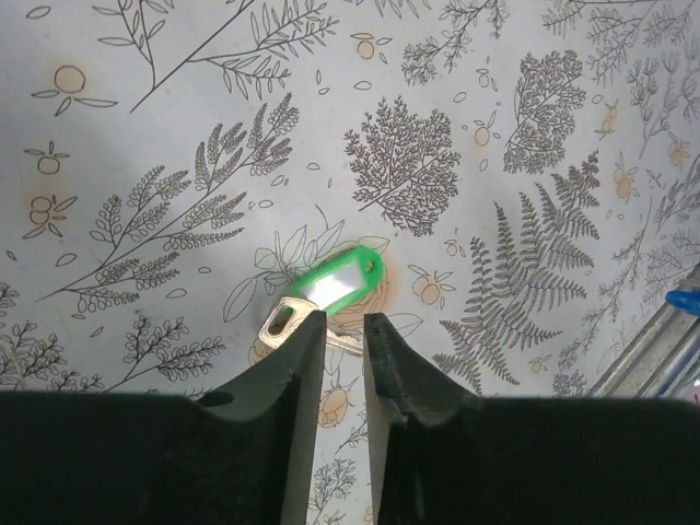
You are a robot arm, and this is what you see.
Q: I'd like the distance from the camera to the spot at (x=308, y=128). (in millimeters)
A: 169 mm
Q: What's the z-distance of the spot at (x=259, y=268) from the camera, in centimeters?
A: 17.0 cm
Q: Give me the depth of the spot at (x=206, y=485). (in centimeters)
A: 4.1 cm
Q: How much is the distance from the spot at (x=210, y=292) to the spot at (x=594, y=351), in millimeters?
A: 252 mm
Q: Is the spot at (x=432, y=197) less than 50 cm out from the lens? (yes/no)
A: Yes
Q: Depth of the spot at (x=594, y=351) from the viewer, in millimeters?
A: 282 mm
